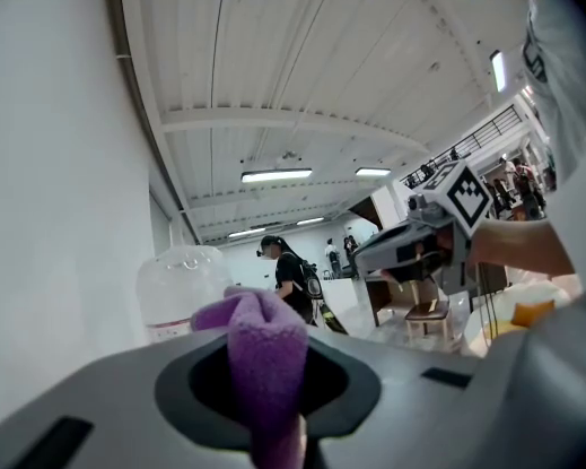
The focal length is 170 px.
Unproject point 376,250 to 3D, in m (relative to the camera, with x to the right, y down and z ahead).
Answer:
(0.107, 0.020, 0.211)

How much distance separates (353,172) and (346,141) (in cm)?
146.3

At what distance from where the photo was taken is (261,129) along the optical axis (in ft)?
6.314

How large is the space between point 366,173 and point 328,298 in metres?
2.722

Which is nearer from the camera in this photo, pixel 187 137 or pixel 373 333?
pixel 187 137

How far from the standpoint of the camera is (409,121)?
250.0 centimetres

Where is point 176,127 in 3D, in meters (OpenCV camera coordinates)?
(-1.047, -1.025, 1.212)

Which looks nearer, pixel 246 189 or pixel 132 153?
pixel 132 153

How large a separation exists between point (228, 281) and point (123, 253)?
703 mm

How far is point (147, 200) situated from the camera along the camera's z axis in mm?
1128

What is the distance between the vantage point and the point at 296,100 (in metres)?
1.644

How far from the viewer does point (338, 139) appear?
2622 millimetres

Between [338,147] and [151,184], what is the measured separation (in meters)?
2.962

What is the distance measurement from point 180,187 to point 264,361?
8.730ft

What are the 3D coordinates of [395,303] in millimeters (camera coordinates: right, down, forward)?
(1473, 953, 2185)

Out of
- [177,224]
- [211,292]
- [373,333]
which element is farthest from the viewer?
[177,224]

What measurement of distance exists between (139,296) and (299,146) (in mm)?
2745

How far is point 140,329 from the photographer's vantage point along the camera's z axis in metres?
0.572

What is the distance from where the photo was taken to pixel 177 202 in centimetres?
250.8

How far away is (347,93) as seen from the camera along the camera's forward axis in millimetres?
1726

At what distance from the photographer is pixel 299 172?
104.63 inches

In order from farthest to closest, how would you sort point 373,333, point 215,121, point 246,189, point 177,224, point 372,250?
point 246,189 > point 177,224 > point 373,333 > point 215,121 > point 372,250

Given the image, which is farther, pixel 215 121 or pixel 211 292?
pixel 215 121
